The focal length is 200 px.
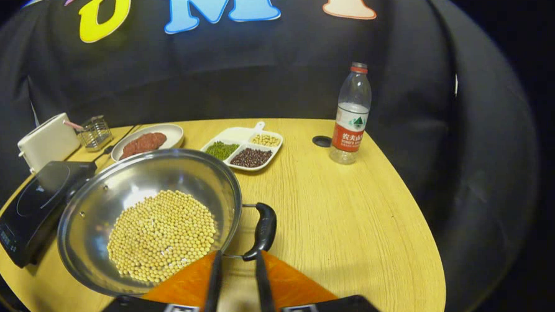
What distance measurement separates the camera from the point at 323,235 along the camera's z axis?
251 millimetres

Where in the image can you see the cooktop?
(39,207)

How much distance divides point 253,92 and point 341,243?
20.73 inches

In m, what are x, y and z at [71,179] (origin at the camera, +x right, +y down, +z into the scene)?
(-0.419, 0.046, 0.243)

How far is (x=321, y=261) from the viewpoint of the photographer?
0.700ft

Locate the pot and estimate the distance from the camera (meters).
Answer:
(150, 219), 0.237 meters

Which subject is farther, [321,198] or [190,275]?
[321,198]

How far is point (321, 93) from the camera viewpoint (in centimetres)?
59.0

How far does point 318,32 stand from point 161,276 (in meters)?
0.70

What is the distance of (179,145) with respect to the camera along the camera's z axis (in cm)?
44.8

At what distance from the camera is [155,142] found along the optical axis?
1.486 ft

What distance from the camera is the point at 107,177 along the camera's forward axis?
24.0 centimetres

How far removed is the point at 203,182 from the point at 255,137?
23.3cm

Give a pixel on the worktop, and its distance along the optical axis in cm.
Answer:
(356,234), 25.2 cm

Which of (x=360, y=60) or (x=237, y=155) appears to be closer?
(x=237, y=155)

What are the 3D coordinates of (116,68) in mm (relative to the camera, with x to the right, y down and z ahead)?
(-553, -388, 482)

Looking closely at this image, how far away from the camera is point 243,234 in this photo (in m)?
0.26

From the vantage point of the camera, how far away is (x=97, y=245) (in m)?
0.16

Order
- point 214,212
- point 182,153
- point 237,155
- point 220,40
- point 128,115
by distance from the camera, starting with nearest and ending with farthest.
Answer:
point 214,212 → point 182,153 → point 237,155 → point 220,40 → point 128,115

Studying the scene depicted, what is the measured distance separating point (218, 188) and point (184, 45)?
538 mm
